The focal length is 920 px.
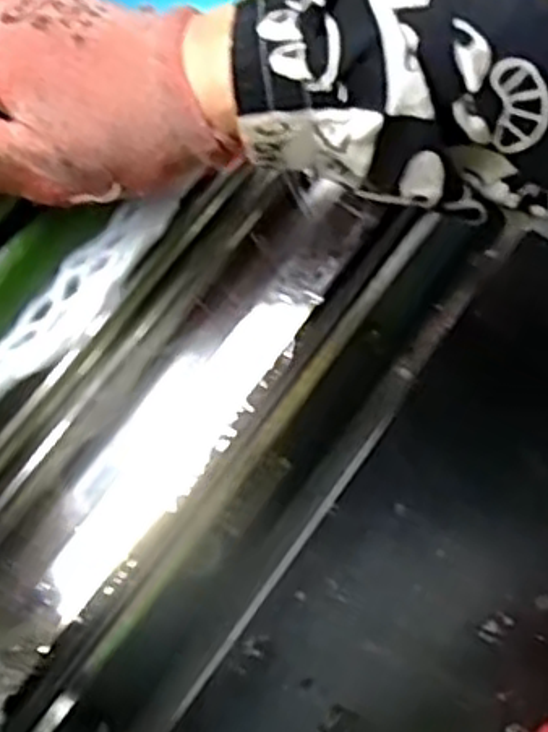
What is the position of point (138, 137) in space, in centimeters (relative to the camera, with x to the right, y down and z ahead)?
(-4.6, -7.8, 30.5)

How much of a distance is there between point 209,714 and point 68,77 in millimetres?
250

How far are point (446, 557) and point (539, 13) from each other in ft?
0.716

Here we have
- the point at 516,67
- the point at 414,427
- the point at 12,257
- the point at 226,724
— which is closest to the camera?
the point at 516,67

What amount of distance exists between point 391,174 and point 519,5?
0.063 m

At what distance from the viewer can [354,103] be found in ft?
0.962

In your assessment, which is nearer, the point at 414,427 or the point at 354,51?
the point at 354,51

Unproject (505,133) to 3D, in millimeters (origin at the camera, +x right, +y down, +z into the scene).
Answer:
(74, -75, 303)

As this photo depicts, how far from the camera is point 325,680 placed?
38.2 cm

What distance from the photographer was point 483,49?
0.285 meters

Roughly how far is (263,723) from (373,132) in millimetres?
232

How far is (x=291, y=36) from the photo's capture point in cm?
29.2

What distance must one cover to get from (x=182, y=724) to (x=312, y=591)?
0.239 ft

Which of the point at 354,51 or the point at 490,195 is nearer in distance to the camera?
the point at 354,51

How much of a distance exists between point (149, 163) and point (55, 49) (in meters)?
0.051

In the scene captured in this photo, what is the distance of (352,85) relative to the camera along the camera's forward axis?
0.292m

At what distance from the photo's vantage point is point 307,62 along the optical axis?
29.1 centimetres

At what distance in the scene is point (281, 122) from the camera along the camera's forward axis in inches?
11.97

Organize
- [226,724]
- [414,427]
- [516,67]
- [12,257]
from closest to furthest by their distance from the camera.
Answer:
[516,67] < [12,257] < [226,724] < [414,427]

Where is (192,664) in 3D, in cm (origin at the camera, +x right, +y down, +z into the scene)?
(-3.4, 12.1, 38.3)

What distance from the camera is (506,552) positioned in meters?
0.401

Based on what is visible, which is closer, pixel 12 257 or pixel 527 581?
pixel 12 257

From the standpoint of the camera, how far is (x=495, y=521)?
40.6cm
